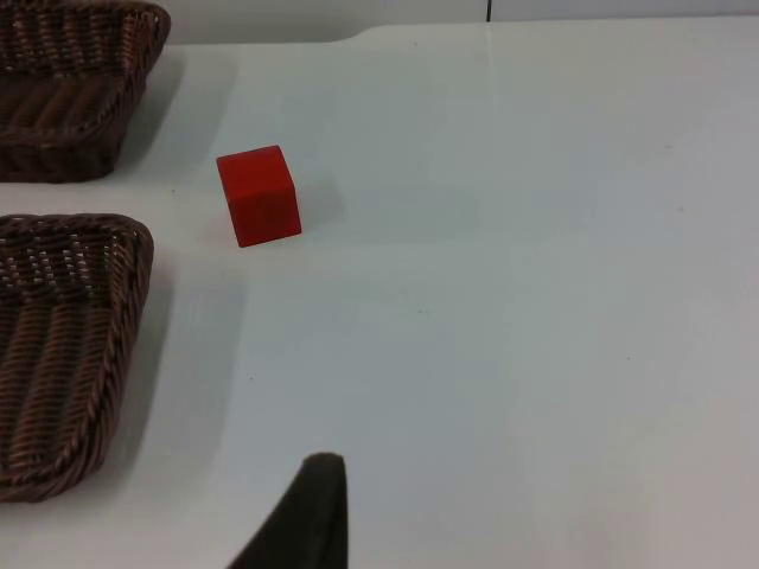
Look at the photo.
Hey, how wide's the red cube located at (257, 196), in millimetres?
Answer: 48mm
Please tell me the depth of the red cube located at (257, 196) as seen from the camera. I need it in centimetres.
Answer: 51.1cm
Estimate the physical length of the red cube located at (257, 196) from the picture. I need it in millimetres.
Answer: 68mm
